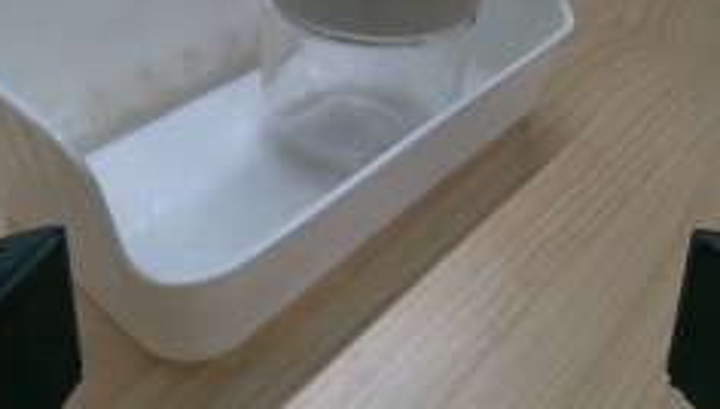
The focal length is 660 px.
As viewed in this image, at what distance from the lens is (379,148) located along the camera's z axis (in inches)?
9.89

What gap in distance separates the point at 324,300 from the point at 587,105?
18.0 centimetres

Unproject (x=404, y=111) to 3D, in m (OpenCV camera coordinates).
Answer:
(0.015, -0.034, 0.242)

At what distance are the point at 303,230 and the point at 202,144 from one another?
11.6cm

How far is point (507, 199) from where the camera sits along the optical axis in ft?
0.91

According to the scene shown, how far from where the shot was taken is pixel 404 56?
22.2 centimetres

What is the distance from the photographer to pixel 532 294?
24.0 centimetres

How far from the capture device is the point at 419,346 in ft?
0.72

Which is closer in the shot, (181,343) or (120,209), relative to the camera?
(181,343)

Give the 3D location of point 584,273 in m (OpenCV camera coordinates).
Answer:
(0.082, 0.025, 0.249)

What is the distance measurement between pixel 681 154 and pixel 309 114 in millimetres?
176

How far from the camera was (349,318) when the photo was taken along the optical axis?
22.5 cm

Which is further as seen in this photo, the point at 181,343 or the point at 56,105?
the point at 56,105

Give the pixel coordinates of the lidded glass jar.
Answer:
(370, 32)

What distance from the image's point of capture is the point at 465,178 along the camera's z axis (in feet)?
0.93

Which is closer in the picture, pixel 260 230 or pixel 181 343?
pixel 181 343

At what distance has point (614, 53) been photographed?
1.216 ft

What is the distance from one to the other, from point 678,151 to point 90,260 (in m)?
0.26
